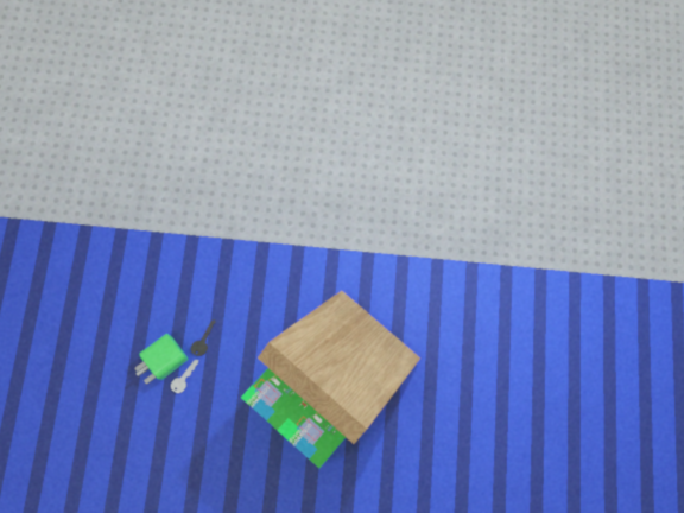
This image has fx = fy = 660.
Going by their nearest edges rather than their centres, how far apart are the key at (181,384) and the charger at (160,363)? 0.7 centimeters
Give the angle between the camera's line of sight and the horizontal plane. 74°
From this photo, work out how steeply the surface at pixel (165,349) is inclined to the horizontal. 0°
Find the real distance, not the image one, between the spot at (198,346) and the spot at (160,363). 6.1 centimeters
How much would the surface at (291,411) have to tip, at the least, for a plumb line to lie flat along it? 90°
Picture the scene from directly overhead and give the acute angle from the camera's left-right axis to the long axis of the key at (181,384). 54°
